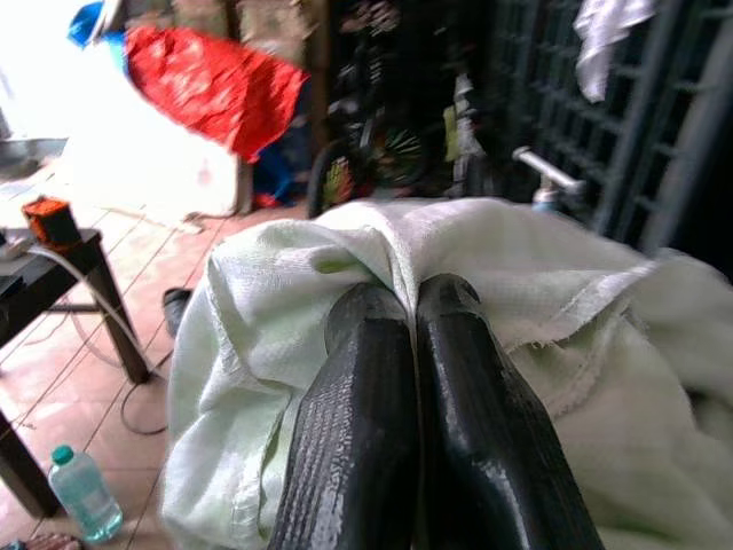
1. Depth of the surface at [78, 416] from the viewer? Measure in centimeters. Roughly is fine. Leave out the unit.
101
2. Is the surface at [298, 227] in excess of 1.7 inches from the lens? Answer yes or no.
yes
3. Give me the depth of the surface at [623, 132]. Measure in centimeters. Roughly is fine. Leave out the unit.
98
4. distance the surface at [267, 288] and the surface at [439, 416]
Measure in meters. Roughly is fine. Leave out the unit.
0.05
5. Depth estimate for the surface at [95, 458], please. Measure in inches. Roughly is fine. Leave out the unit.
37
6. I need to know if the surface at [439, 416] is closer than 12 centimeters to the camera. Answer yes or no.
yes
